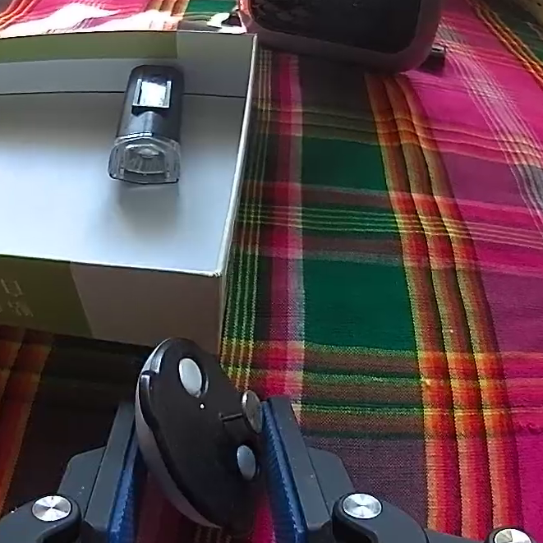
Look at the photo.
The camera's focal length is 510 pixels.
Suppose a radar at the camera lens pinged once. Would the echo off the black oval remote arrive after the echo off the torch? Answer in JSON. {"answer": "no"}
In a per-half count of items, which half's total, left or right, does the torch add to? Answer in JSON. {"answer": "left"}
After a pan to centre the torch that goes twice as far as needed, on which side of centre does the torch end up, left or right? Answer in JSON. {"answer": "right"}
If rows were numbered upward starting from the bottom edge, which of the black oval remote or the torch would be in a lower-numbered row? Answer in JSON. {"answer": "the black oval remote"}
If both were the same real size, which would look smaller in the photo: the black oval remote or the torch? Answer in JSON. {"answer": "the torch"}
